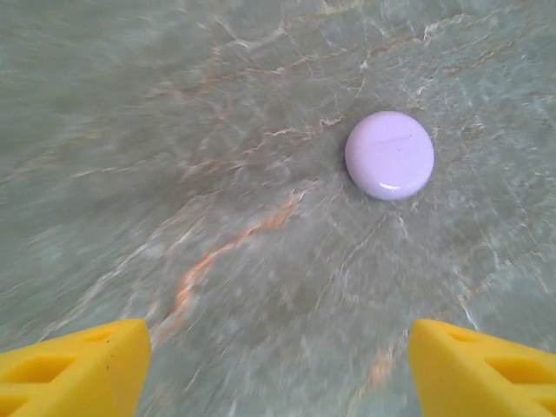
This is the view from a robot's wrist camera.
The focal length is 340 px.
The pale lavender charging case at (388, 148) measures 48 mm across.
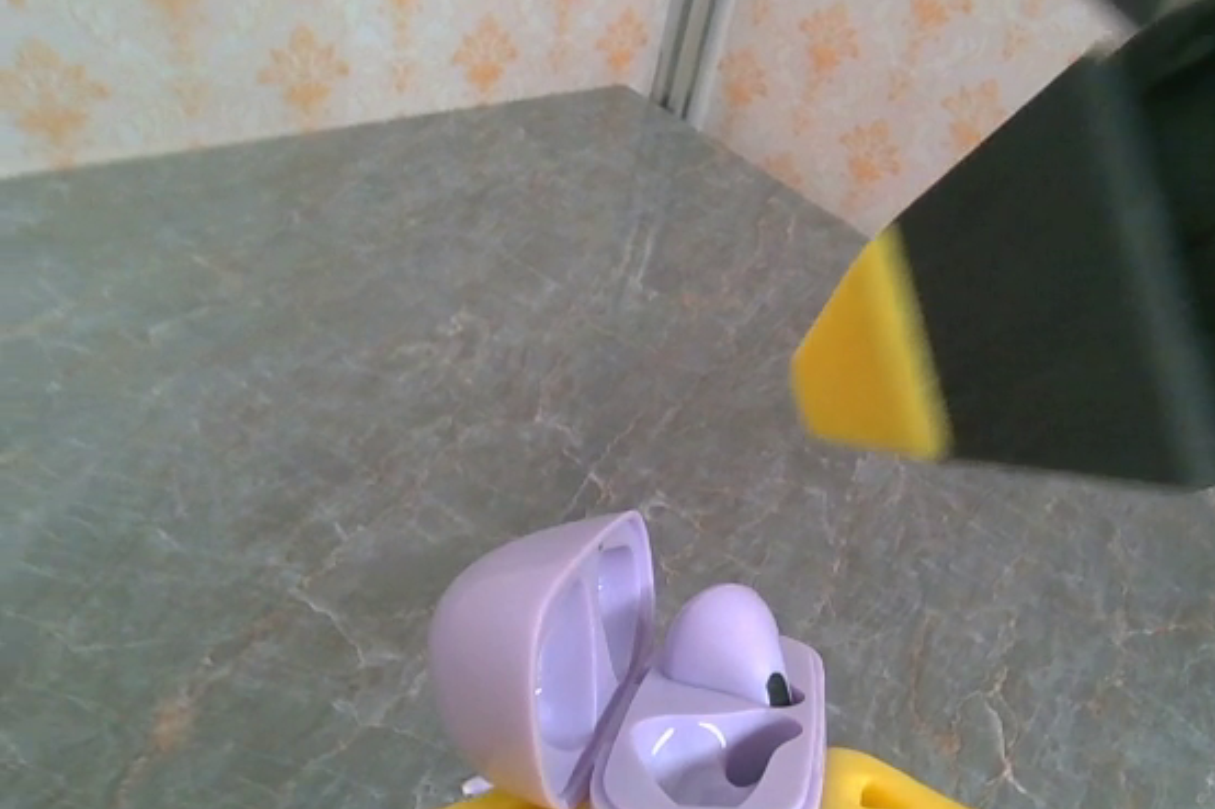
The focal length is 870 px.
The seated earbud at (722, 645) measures 12 mm across.
